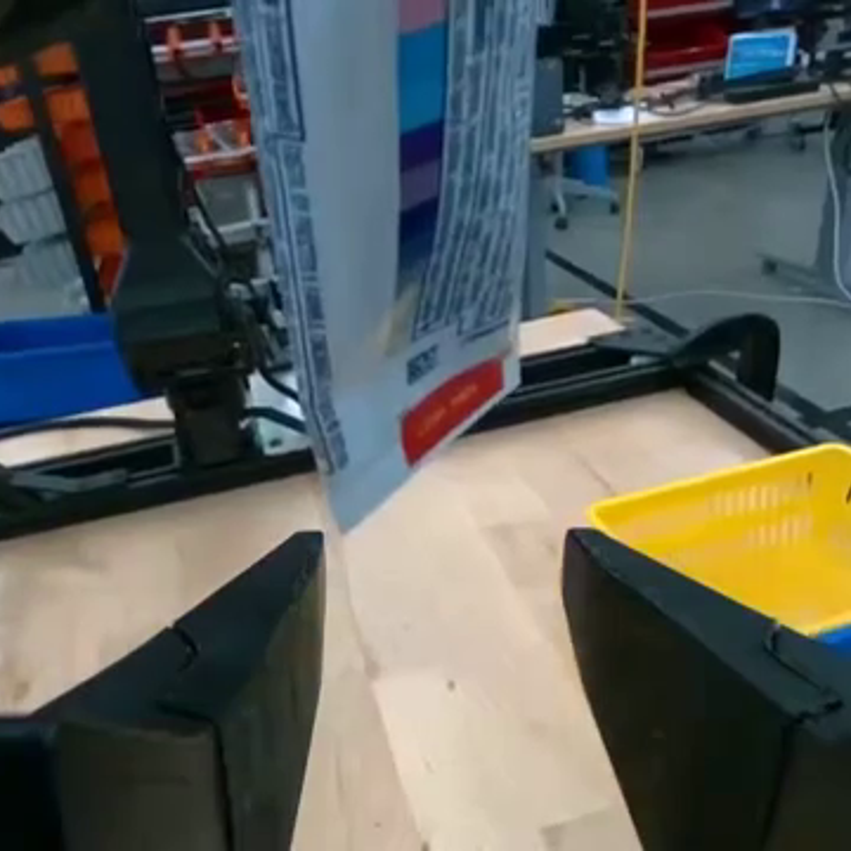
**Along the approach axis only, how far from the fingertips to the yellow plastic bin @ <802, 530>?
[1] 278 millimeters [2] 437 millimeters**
1

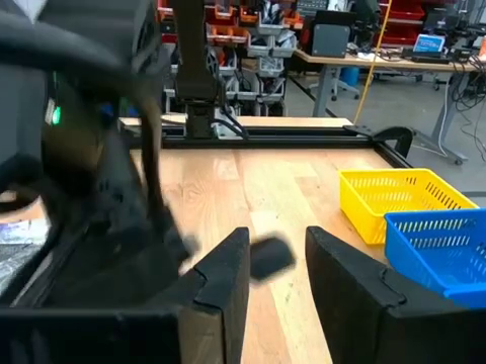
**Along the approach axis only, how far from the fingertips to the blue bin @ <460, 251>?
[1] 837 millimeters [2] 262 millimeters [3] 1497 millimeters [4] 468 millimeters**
2

